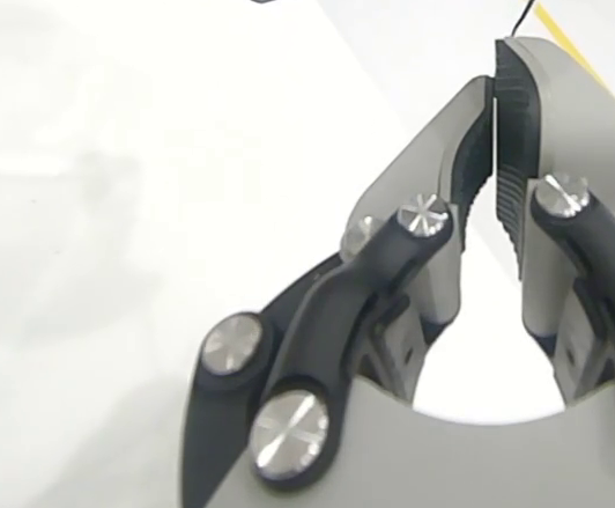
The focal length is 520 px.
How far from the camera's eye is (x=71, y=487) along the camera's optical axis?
337mm

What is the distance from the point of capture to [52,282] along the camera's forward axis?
366 mm

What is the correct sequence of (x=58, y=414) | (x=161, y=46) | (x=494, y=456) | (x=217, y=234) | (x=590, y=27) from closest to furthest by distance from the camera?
(x=494, y=456)
(x=58, y=414)
(x=217, y=234)
(x=161, y=46)
(x=590, y=27)

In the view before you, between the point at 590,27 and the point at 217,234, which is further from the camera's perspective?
the point at 590,27

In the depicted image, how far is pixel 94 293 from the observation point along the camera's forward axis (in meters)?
0.369

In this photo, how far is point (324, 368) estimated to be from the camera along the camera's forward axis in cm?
7.5

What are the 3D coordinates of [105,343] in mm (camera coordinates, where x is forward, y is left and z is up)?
(362, 99, -38)

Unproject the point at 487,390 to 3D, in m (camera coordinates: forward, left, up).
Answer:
(0.416, -0.133, -0.101)

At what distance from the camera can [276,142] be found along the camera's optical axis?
446mm

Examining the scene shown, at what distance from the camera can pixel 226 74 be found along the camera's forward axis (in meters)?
0.455

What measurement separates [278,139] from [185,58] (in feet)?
0.328

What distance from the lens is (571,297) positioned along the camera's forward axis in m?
0.080

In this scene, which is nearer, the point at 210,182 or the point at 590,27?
the point at 210,182

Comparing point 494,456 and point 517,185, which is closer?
point 494,456

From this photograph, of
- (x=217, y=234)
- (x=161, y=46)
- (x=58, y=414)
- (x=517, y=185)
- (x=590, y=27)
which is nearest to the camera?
(x=517, y=185)

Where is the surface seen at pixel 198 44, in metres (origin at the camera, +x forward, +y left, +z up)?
(0.458, 0.095, 0.174)

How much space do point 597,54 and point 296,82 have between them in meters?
2.075

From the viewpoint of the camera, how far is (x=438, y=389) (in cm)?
40.4

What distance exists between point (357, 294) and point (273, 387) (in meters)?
0.015

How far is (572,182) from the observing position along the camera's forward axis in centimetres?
7.9

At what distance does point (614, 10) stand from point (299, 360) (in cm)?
295.7

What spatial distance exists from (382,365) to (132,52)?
415mm

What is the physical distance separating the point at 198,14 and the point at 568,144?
45.1 cm
